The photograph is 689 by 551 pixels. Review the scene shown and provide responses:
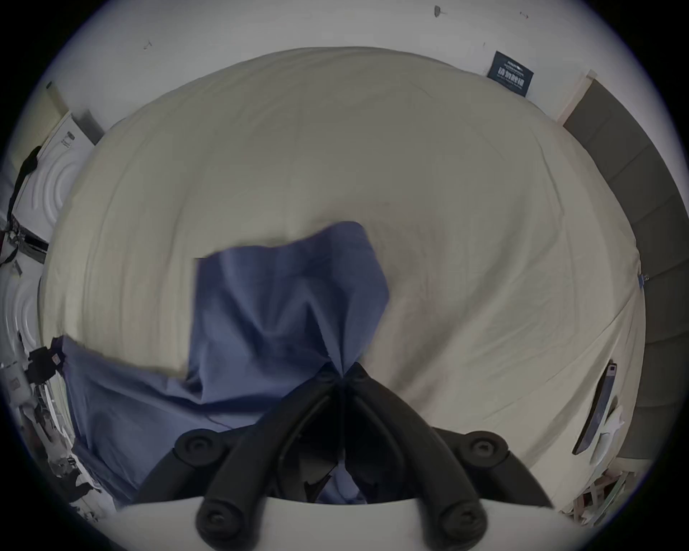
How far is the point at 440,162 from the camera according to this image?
148 mm

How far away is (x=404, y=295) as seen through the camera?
119mm

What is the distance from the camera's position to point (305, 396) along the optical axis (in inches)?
2.78

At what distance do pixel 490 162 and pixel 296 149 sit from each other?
0.19 m

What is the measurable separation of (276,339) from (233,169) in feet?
0.46

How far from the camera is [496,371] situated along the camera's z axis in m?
0.11

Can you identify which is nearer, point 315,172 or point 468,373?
point 468,373

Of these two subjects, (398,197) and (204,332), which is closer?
(204,332)

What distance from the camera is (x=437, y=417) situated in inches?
3.95

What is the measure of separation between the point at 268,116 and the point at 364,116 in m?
0.10

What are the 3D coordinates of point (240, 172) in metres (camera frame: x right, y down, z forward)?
(-0.083, -0.084, 0.137)

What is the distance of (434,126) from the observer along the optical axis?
16.4 cm

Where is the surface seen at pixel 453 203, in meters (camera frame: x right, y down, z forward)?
(0.084, -0.056, 0.137)

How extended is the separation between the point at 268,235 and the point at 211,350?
0.273 feet

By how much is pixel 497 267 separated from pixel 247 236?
0.18 m

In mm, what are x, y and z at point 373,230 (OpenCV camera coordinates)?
(18, -29, 128)

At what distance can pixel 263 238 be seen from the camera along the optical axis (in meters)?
0.12

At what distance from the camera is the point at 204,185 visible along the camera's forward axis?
13.4 cm

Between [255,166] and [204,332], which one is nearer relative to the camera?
[204,332]

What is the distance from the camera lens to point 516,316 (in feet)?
0.38

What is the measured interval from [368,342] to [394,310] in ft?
0.08
